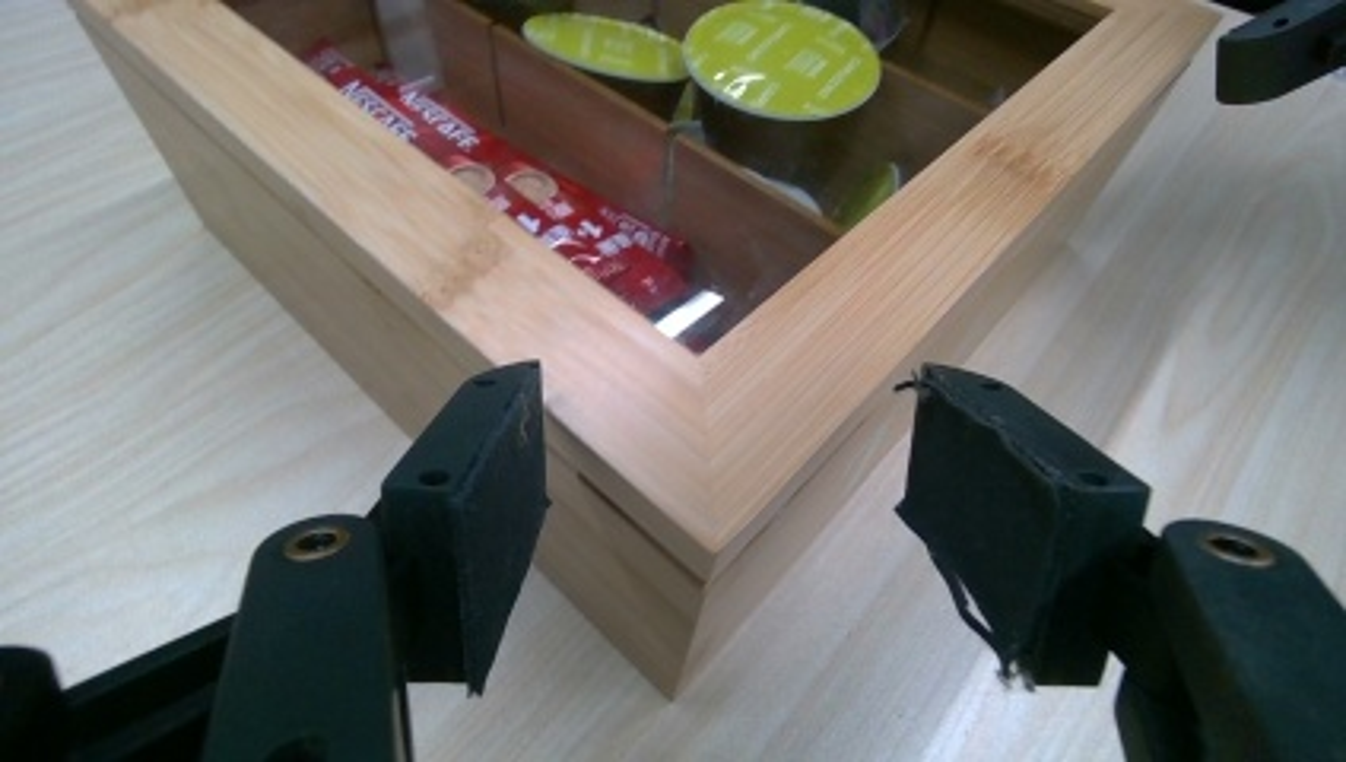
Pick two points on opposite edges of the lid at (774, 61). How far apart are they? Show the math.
Real size ≈ 5.2 cm
Opposite edges: (687, 61), (877, 61)
Size in the image = 877 − 687 = 190 px
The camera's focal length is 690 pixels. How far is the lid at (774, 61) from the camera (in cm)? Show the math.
Distance from the camera = focal length × real size / size in the image = 690 × 5.2 / 190 = 18.9 cm
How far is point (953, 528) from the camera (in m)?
0.086
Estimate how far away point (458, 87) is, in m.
0.220
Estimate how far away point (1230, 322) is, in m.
0.246
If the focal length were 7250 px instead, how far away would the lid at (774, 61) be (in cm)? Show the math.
Distance from the camera = focal length × real size / size in the image = 7250 × 5.2 / 190 = 198.4 cm
